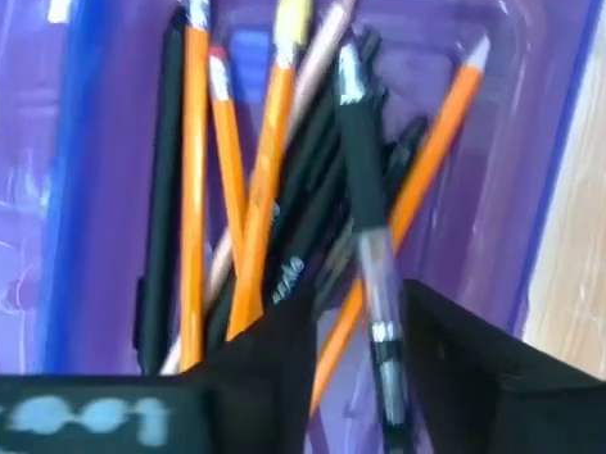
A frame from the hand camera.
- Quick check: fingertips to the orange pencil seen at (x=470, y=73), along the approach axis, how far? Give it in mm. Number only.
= 37
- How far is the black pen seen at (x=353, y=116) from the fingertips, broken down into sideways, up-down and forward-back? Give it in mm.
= 1 to the left, 44 up and 31 forward
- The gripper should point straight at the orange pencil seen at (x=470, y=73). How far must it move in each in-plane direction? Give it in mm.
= 34 to the right and 56 up
